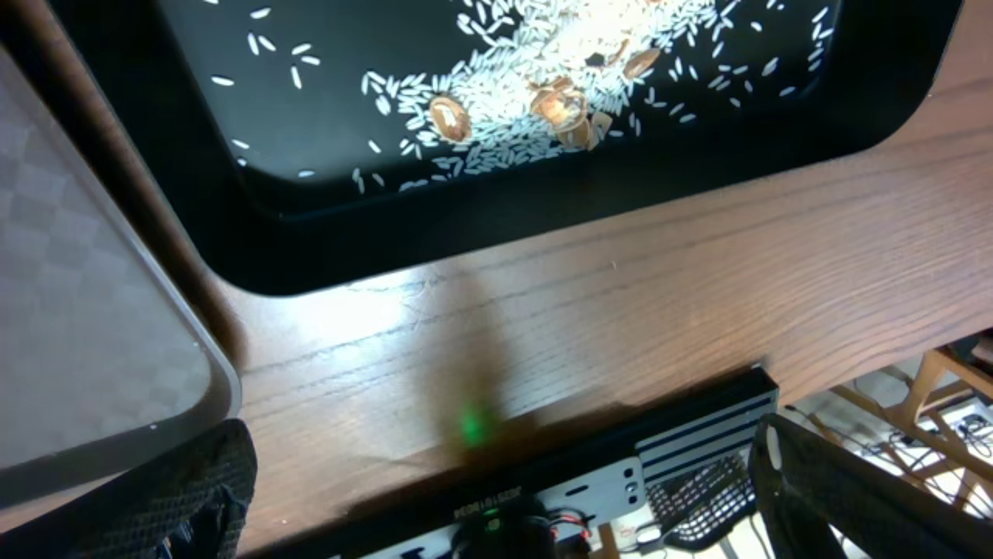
Along the direction of approach, how far does the black tray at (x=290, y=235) lie ahead of the tips? -> approximately 0.116 m
Do you need to move left to be aligned with the black tray? (yes/no) -> yes
What's the vertical misalignment between the gripper heading and the black tray, seen in the wrist cam? -> 0.004 m up
